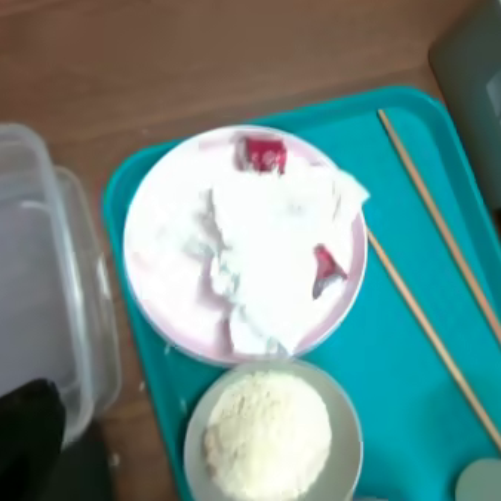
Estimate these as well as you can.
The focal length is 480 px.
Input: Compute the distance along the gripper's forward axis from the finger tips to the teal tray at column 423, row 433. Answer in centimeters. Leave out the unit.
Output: 20.5
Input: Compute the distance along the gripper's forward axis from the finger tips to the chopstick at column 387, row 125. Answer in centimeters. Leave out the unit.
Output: 35.7
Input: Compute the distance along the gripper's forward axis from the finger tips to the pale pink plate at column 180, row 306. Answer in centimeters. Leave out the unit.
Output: 23.8
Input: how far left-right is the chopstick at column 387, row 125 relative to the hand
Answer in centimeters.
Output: right: 8.2
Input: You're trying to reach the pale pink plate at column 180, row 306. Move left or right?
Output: left
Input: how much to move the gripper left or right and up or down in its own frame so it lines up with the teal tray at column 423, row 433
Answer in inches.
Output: right: 4.1 / down: 9.4
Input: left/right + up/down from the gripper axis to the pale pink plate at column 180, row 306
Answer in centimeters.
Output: left: 8.8 / down: 13.9
